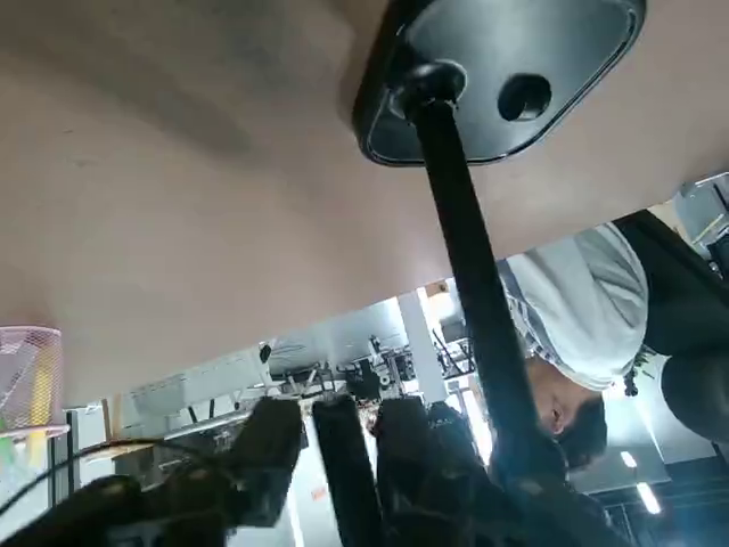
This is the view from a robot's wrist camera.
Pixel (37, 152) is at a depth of 0.7 feet.
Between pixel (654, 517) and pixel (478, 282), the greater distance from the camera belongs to pixel (654, 517).
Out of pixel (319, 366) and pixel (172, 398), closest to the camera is pixel (172, 398).
